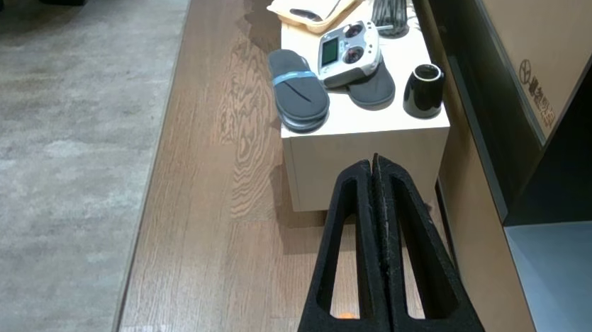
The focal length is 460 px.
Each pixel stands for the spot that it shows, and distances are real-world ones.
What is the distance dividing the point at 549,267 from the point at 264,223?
79.6cm

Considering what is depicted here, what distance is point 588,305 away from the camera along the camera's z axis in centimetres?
73.1

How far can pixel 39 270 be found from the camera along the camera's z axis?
51.13 inches

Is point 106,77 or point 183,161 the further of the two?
point 106,77

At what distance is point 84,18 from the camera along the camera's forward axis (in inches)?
83.11

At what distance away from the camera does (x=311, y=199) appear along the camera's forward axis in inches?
46.77

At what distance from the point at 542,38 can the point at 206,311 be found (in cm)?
99.2

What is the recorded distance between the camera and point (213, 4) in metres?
2.121

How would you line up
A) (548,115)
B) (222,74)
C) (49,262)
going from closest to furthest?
(548,115) < (49,262) < (222,74)

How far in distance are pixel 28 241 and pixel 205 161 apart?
56.4 centimetres

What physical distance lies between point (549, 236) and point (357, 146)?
17.66 inches

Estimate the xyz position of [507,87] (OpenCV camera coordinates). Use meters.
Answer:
(0.398, -0.150, 0.829)

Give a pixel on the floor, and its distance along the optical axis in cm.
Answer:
(214, 248), 130.2 cm

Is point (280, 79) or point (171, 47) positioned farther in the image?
point (171, 47)

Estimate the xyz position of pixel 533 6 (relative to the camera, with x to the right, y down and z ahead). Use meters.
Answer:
(0.387, -0.262, 0.717)

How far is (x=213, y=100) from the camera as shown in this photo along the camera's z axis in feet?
5.597

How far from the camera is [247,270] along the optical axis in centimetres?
125.0

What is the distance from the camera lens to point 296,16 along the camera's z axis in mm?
1229
